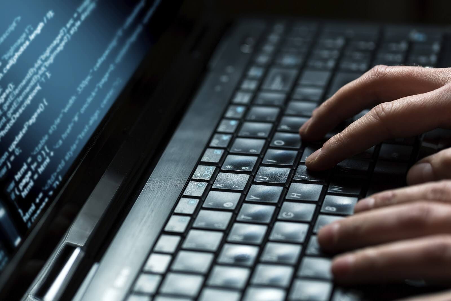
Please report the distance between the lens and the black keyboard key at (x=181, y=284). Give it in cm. 27.3 cm
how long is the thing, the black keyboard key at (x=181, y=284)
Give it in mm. 15 mm
